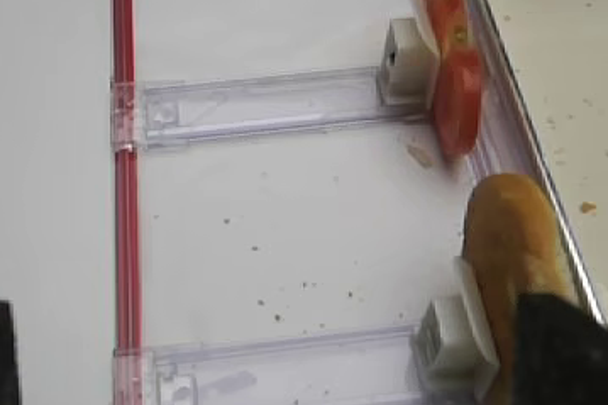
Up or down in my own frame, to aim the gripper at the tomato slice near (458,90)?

Down.

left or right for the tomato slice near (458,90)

Right.

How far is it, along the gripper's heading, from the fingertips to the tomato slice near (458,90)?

233 millimetres.

